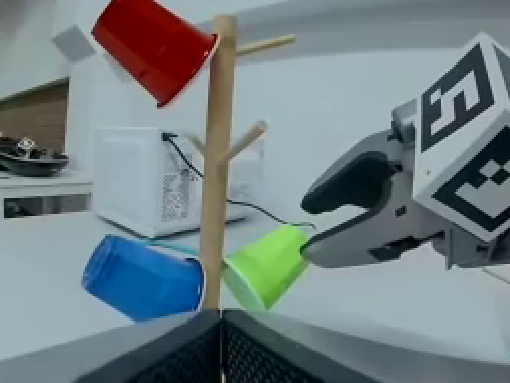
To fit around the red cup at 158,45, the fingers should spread five centimetres.
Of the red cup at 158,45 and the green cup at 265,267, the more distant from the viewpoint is the green cup.
